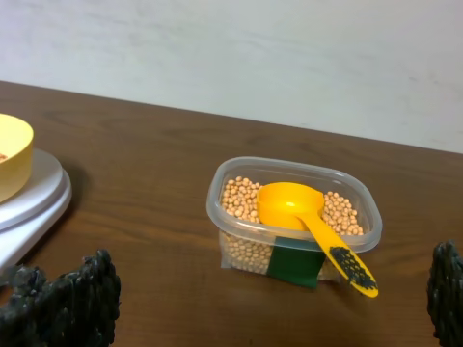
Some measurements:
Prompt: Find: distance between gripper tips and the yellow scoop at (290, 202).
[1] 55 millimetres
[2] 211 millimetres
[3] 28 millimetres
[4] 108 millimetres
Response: 2

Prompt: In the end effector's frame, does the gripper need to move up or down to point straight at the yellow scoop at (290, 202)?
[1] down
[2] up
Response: 1

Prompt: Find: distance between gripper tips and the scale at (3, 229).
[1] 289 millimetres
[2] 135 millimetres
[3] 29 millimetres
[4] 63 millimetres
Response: 1

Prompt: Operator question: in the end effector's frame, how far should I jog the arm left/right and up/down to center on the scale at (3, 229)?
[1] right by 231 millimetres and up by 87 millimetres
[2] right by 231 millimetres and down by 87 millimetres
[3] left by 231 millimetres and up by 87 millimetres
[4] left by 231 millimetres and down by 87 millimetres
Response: 4

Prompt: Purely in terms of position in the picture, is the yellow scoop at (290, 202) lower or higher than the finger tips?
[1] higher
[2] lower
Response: 1

